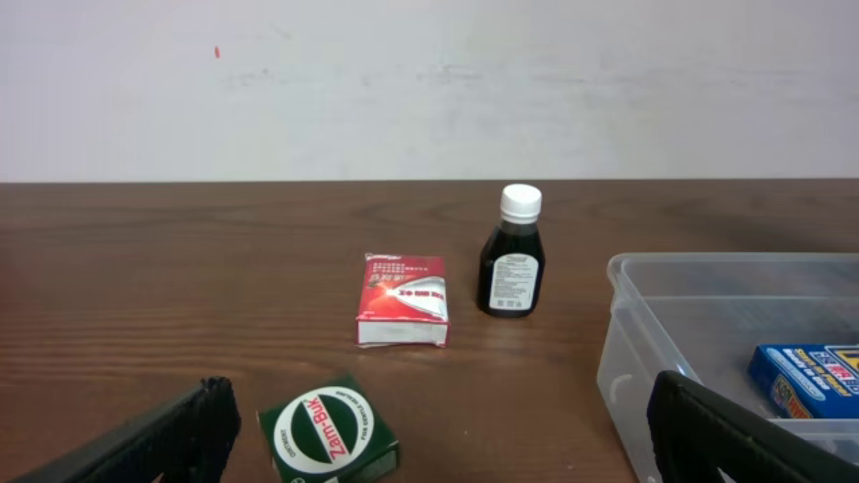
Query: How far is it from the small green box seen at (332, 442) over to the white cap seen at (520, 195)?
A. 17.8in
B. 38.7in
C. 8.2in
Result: C.
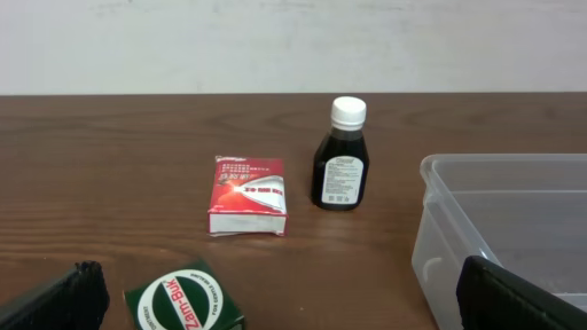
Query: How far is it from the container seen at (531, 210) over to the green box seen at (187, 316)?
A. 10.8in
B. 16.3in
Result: A.
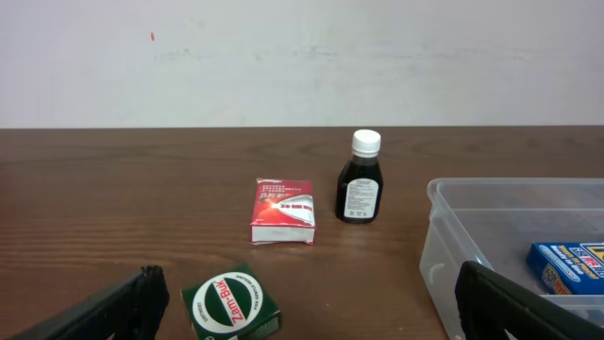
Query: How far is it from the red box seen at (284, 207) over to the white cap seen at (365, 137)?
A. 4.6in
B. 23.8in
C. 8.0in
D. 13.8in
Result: A.
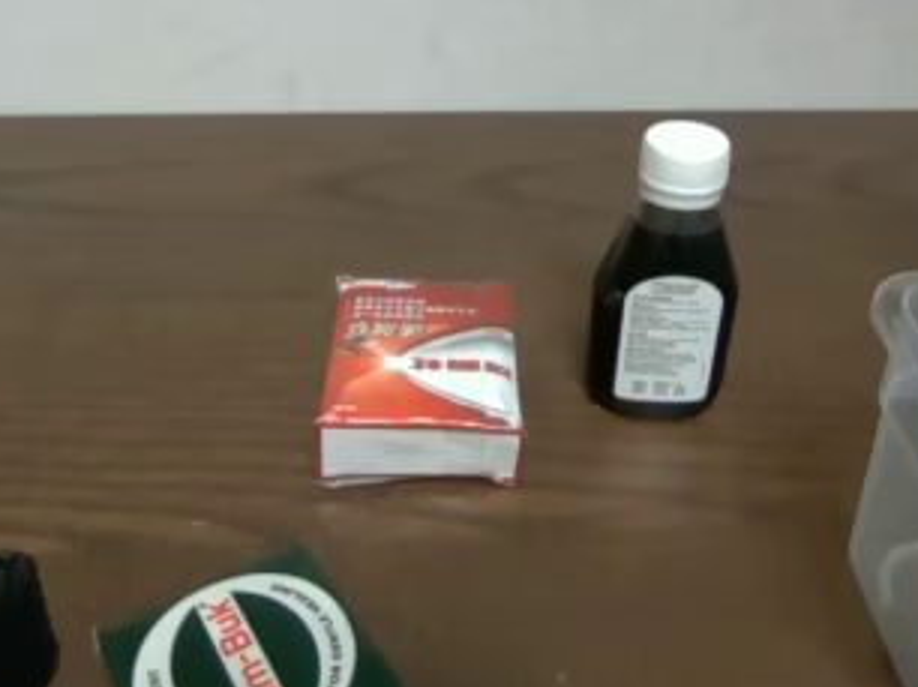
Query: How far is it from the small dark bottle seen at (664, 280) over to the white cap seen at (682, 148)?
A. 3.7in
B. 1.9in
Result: B.
